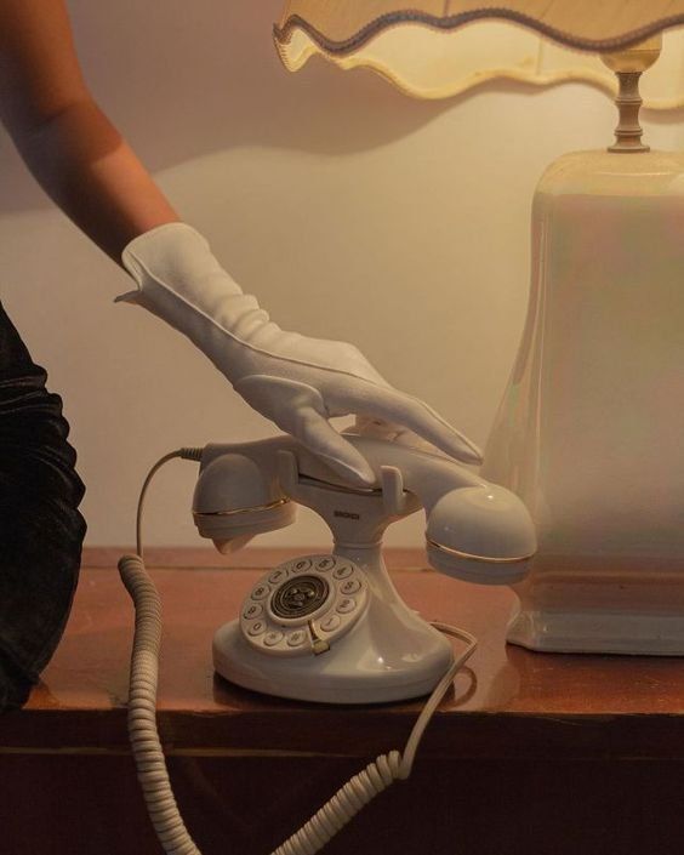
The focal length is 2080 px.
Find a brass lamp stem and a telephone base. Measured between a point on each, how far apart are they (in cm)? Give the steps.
Brass lamp stem: at (631, 91), depth ≈ 144.6 cm
Telephone base: at (342, 666), depth ≈ 134.5 cm
Offset in the image plane ≈ 43.7 cm
Depth offset = 144.6 - 134.5 = 10.1 cm
Straight-line distance = sqrt(offset in the image plane^2 + depth offset^2) = sqrt(43.7^2 + 10.1^2) = 44.9 cm
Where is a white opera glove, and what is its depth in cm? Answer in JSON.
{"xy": [273, 354], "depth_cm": 139.7}
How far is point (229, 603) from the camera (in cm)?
160.3
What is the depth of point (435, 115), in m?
1.719
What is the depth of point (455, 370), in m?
1.766
